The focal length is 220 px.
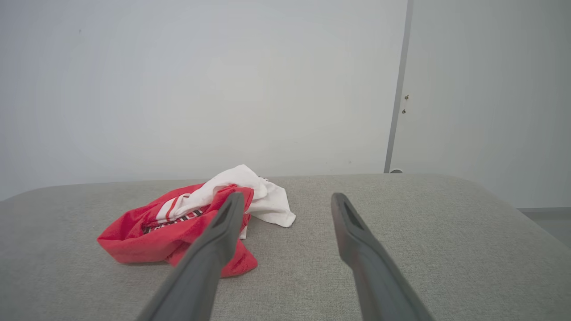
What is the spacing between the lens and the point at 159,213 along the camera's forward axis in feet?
0.816

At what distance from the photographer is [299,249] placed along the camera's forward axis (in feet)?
0.872

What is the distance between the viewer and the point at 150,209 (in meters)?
0.260

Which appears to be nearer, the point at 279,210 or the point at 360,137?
the point at 279,210

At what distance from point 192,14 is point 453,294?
2.153 ft

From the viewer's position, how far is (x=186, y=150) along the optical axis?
63.1cm

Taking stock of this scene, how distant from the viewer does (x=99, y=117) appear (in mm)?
606

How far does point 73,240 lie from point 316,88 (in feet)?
1.744

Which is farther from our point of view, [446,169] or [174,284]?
[446,169]

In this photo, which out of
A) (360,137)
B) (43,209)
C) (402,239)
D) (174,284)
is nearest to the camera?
(174,284)

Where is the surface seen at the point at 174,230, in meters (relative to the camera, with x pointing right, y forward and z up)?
(-0.111, 0.222, -0.069)

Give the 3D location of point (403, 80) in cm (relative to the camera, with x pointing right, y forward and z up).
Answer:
(31.0, 57.8, 21.4)

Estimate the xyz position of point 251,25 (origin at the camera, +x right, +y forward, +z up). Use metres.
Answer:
(-0.077, 0.494, 0.307)

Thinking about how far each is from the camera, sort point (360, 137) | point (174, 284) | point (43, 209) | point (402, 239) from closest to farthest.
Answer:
point (174, 284)
point (402, 239)
point (43, 209)
point (360, 137)

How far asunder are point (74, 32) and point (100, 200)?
0.445 meters

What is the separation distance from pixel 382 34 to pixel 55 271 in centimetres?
68.7

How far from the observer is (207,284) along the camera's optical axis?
0.070 meters

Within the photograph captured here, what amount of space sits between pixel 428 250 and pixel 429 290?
56mm

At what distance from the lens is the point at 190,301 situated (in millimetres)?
62

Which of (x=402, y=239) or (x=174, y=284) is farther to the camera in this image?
(x=402, y=239)

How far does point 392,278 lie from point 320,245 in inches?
8.59

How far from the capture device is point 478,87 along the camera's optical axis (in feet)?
1.903

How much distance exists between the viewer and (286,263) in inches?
9.83
